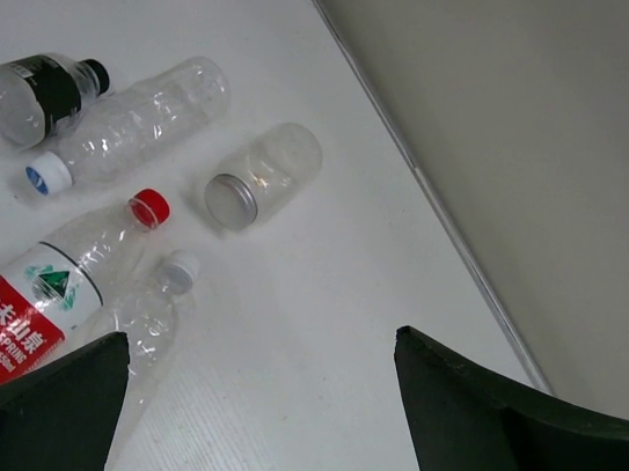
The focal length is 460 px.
**Question:** Turning the camera which way, right or left, would succeed in moving the red cap at (151, 207) toward the centre of the frame?
**Answer:** left

**Question:** Which is nearer to bumping into the top border of the picture: the grey lid at (231, 203) or the bottle at (161, 110)?
**Answer:** the bottle

**Question:** Relative to the red cap at (151, 207), is steering to the right a move away from or toward it?
**Answer:** away from

